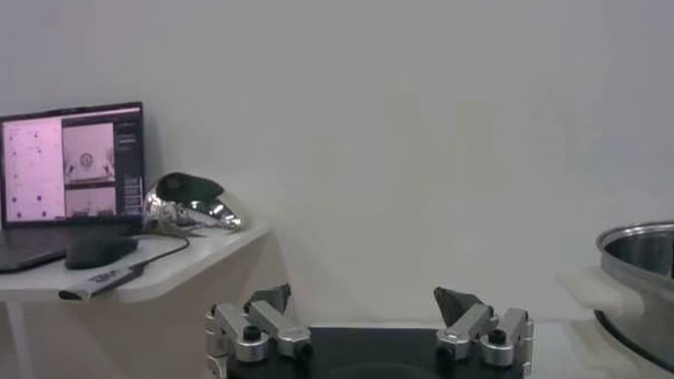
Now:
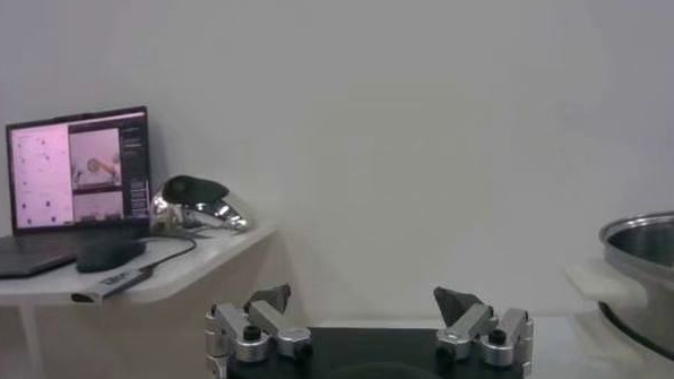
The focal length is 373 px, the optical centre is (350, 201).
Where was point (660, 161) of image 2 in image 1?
[657, 170]
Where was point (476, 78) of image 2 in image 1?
[476, 82]
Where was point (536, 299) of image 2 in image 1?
[533, 303]
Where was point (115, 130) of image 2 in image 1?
[110, 125]
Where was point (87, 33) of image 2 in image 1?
[84, 26]
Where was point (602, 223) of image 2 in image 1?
[598, 231]
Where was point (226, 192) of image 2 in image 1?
[221, 191]
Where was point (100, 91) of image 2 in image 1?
[95, 85]
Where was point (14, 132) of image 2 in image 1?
[5, 125]
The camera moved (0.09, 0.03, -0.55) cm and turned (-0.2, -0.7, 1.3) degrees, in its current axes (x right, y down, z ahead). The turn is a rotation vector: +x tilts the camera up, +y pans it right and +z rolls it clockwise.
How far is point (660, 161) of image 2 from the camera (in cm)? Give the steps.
Match in image 1: (657, 170)
Lens distortion: small
With the camera's turn undone = (657, 170) rotated by (0.2, 0.7, -1.3) degrees = (664, 161)
Parallax in x = 664 - 660 = 4 px, too small to triangulate
Depth ~ 61.6 cm
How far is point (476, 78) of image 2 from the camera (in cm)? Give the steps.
Match in image 1: (476, 82)
Lens distortion: small
With the camera's turn undone = (476, 82) rotated by (0.2, 0.7, -1.3) degrees = (478, 77)
Parallax in x = 478 - 476 = 2 px, too small to triangulate
Depth ~ 65.4 cm
